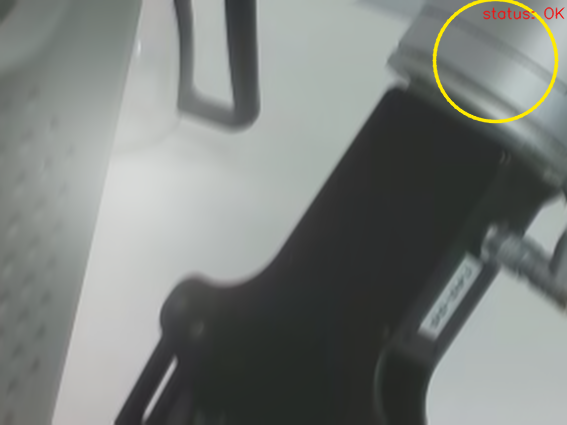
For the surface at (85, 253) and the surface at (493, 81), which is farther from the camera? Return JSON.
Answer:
{"estimate": "surface at (85, 253)"}
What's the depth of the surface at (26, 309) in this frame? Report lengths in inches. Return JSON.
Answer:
{"estimate_in": 11.6}
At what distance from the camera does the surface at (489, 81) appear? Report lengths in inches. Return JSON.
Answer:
{"estimate_in": 10.3}
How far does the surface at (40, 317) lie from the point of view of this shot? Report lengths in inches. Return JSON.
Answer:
{"estimate_in": 12.0}
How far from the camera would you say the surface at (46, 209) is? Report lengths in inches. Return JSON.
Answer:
{"estimate_in": 11.2}
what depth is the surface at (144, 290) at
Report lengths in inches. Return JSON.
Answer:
{"estimate_in": 18.6}
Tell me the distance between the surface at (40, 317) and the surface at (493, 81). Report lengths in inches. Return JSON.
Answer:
{"estimate_in": 5.0}
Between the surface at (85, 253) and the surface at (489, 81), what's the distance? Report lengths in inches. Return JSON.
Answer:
{"estimate_in": 4.7}
